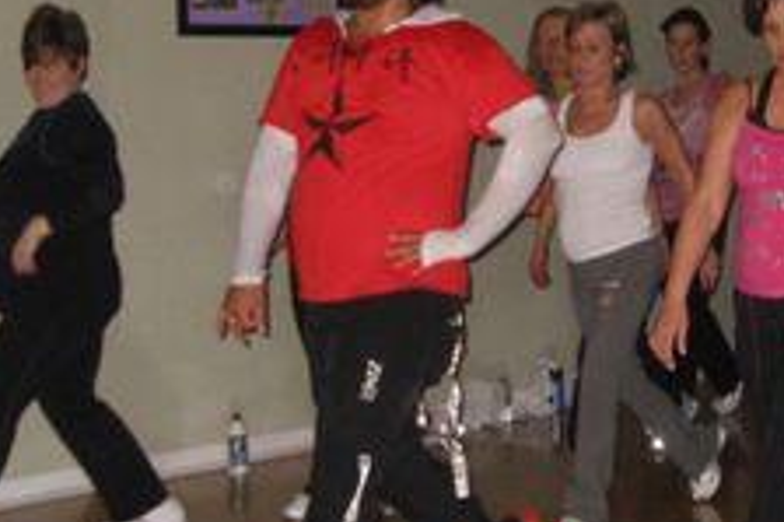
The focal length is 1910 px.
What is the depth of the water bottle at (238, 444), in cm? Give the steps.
Edges: (238, 410), (238, 478)
True size ≈ 24.0 cm
Size in pixels = 478 - 410 = 68 px
Distance = focal length * true size / size in pixels = 1910 * 24.0 / 68 = 674.1 cm
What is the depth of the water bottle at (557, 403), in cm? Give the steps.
Edges: (557, 361), (558, 446)
True size ≈ 34.6 cm
Size in pixels = sqrt((558 - 557)^2 + (446 - 361)^2) = 85 px
Distance = focal length * true size / size in pixels = 1910 * 34.6 / 85 = 777.5 cm
